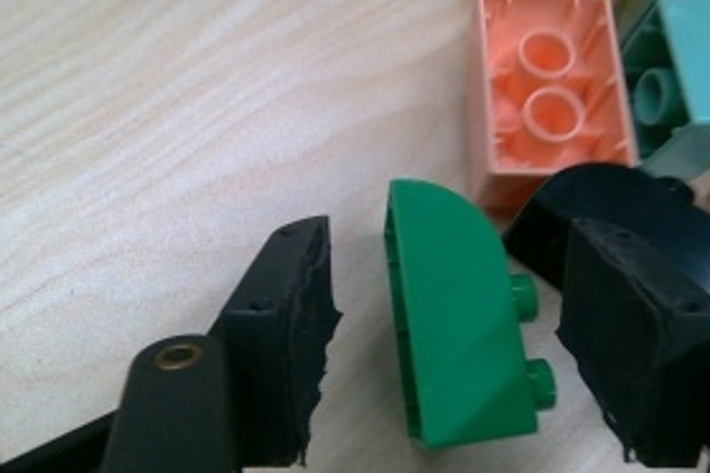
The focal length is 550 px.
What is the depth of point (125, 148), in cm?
13.6
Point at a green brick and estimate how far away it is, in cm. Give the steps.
Position in the image: (451, 311)
Endpoints: (453, 192), (485, 441)
Size in the image = √((485 - 453)² + (441 - 192)²) = 251 px
Real size ≈ 4.7 cm
Distance = focal length × real size / size in the image = 550 × 4.7 / 251 = 10.3 cm
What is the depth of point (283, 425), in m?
0.074
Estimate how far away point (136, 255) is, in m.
0.128
